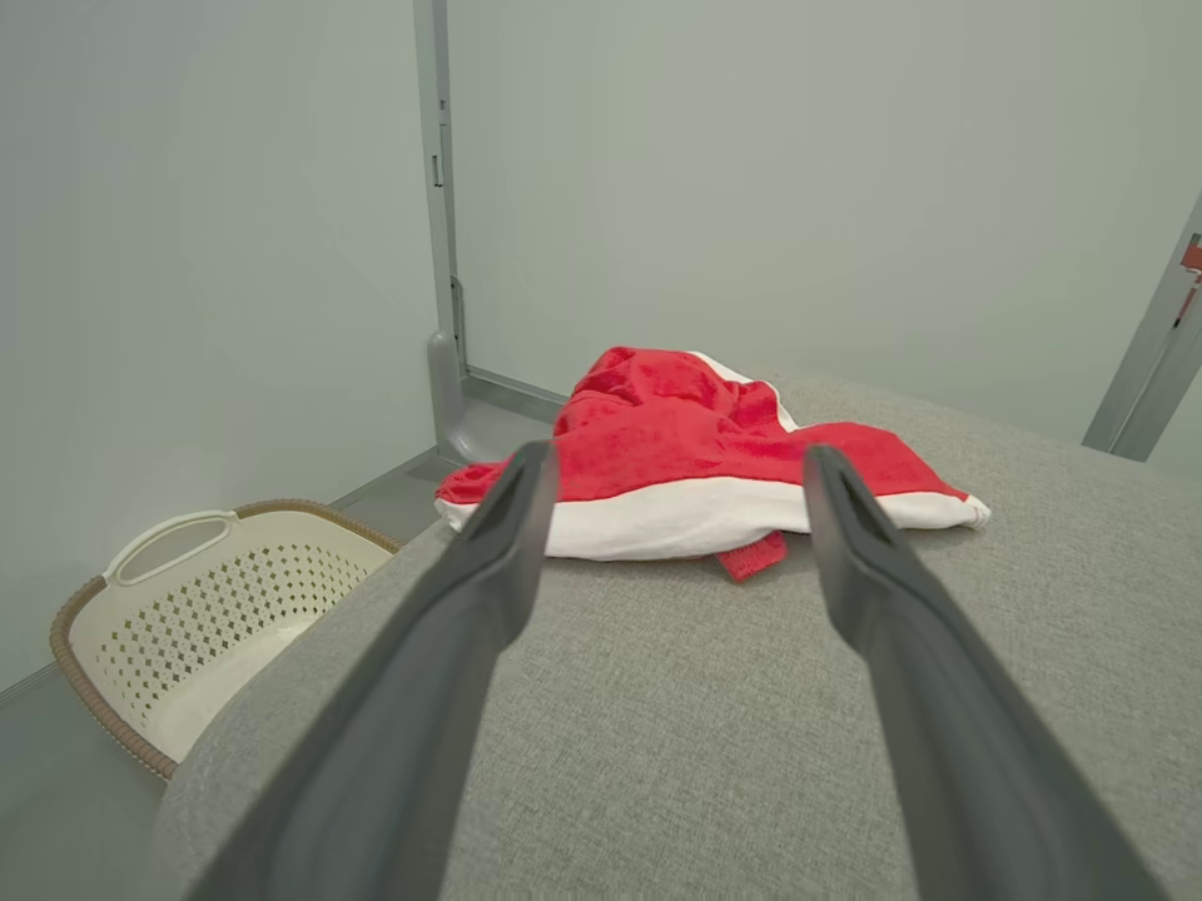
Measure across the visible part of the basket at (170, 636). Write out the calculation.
Physical size ≈ 26.1 cm
Edges: (92, 715), (306, 500)
Size in pixels = √((306 − 92)² + (715 − 500)²) = 303 px
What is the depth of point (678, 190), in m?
0.844
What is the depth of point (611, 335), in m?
0.984
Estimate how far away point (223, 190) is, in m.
0.534
